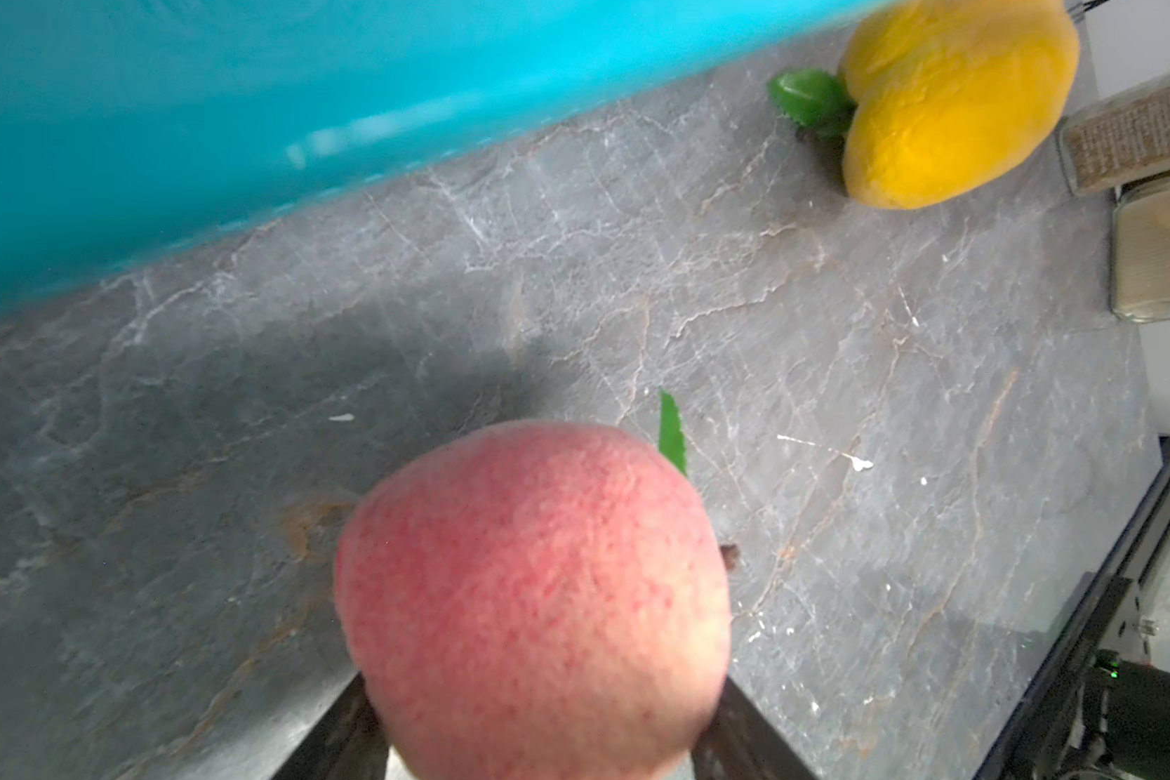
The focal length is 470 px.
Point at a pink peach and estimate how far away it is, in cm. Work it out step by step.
Location: (530, 618)
Endpoints: (369, 698), (719, 546)
Span in pixels = √((719 - 369)² + (698 - 546)²) = 382 px
Real span ≈ 6.6 cm
Depth = focal length × real span / span in pixels = 470 × 6.6 / 382 = 8.1 cm
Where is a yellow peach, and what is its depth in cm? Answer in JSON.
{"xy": [947, 98], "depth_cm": 16.1}
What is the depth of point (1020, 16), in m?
0.15
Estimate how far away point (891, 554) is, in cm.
22.8
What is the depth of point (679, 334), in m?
0.17
